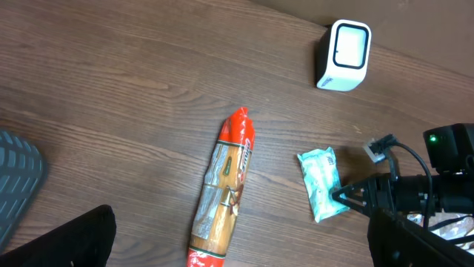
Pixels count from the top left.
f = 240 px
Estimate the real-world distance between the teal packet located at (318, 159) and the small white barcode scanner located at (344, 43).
9.3 inches
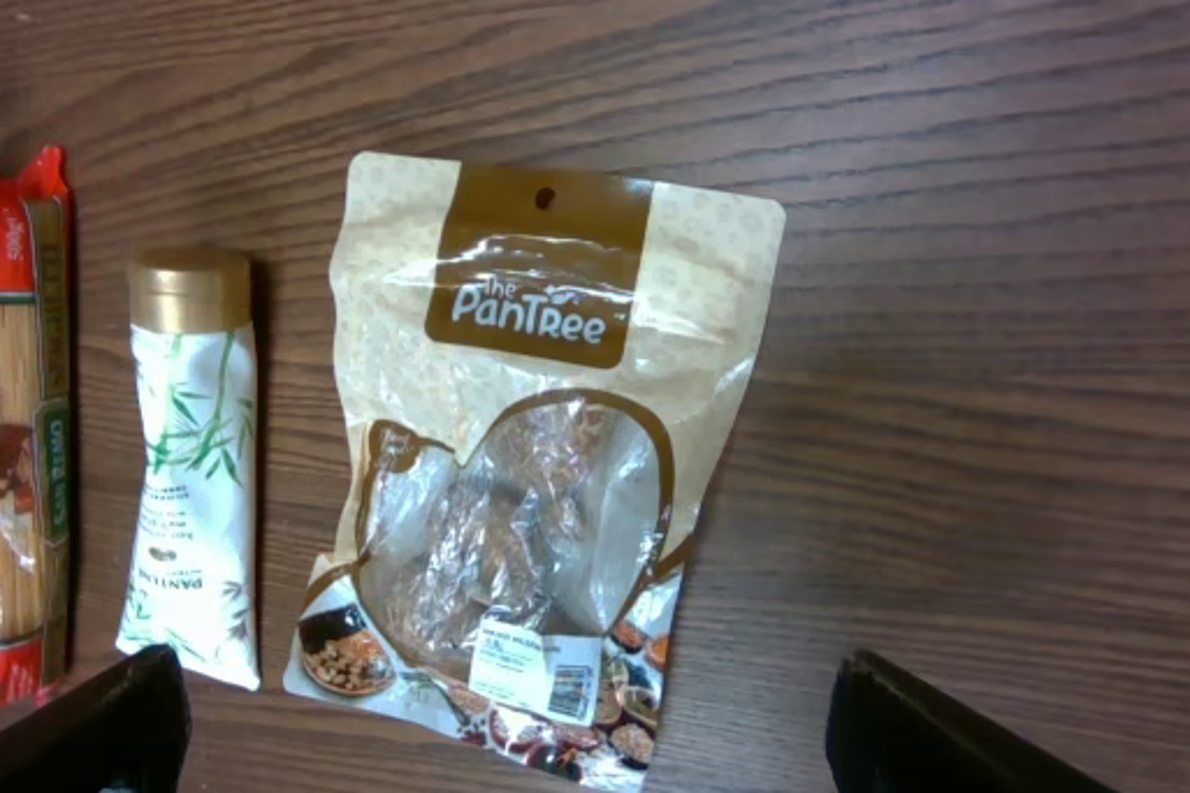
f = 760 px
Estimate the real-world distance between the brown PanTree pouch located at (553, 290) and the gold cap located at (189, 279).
5.6 inches
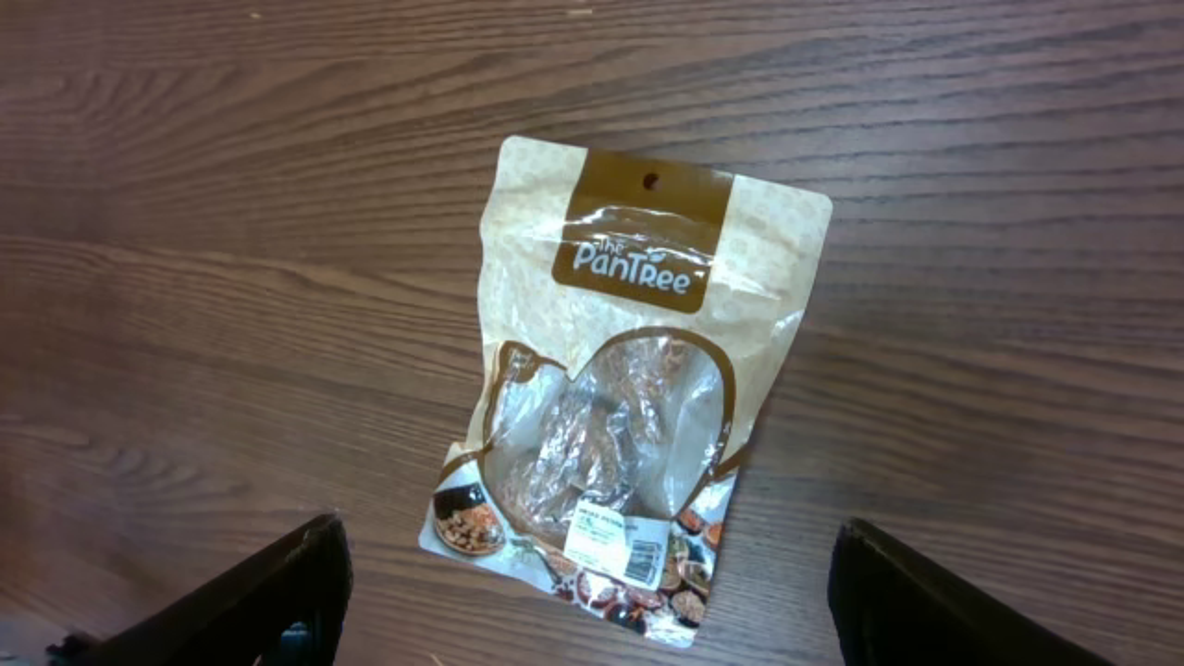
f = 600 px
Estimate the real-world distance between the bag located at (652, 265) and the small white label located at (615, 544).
5.4 inches
